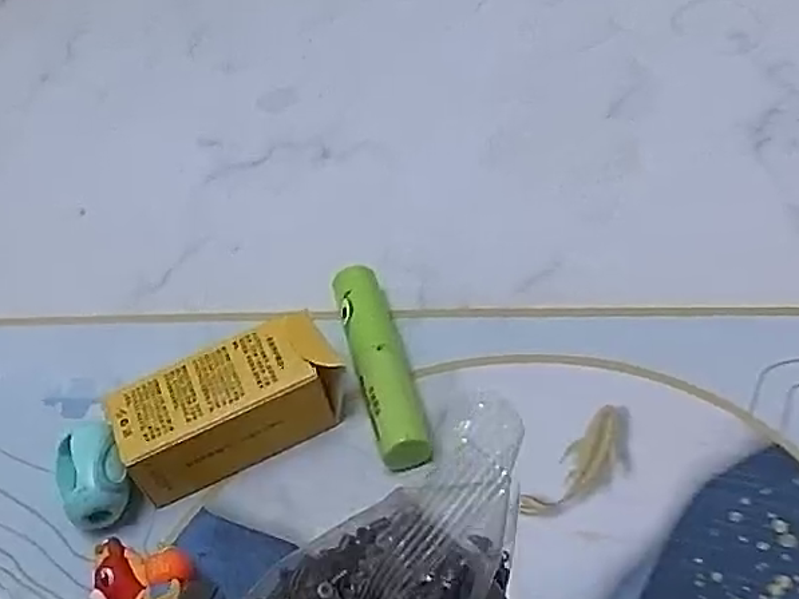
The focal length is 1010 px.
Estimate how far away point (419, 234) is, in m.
0.391
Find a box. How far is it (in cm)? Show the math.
Position in the image: (256, 391)
Endpoints: (121, 457), (337, 356)
Span in pixels = √((337 − 121)² + (457 − 356)²) = 238 px
Physical span ≈ 7.9 cm
Distance from the camera = focal length × physical span ÷ span in pixels = 1010 × 7.9 ÷ 238 = 33.5 cm
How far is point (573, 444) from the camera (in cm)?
32.1
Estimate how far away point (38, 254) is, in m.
0.442
